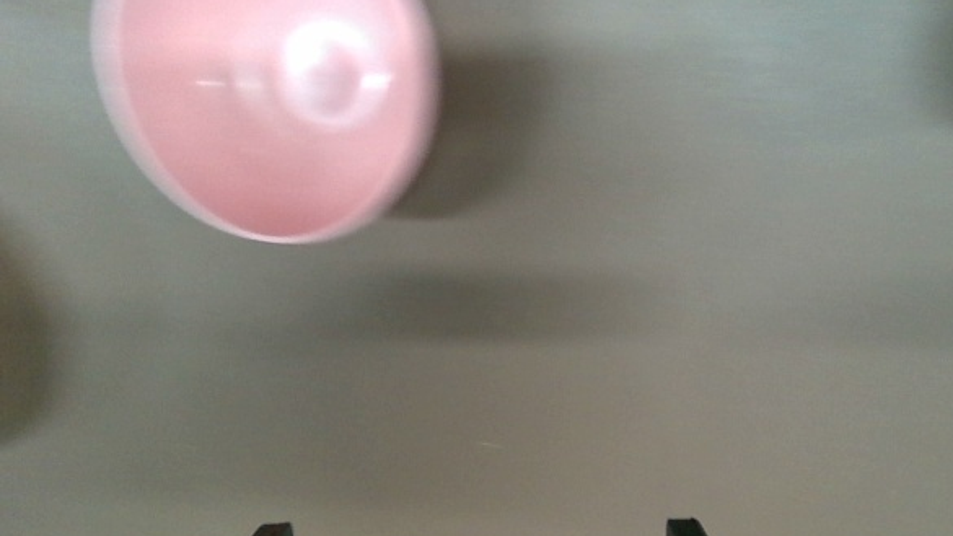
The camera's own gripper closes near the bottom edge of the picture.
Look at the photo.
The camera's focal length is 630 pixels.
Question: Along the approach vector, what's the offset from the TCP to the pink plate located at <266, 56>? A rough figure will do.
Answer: About 15 cm

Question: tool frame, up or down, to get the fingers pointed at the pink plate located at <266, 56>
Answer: Up

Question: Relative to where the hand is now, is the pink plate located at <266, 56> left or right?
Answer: Left

